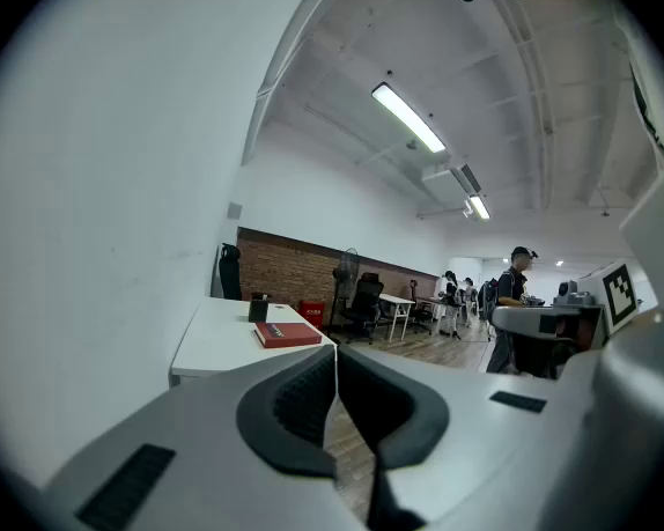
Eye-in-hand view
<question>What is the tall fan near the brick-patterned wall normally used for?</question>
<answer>It is used to move air around and keep people cool.</answer>
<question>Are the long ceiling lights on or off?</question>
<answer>The long ceiling lights are on.</answer>
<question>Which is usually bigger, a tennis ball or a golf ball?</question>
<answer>A tennis ball.</answer>
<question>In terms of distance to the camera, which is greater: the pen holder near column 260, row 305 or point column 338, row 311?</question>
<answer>point column 338, row 311</answer>
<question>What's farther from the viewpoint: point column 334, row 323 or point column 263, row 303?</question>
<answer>point column 334, row 323</answer>
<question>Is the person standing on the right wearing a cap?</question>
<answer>Yes, a dark cap.</answer>
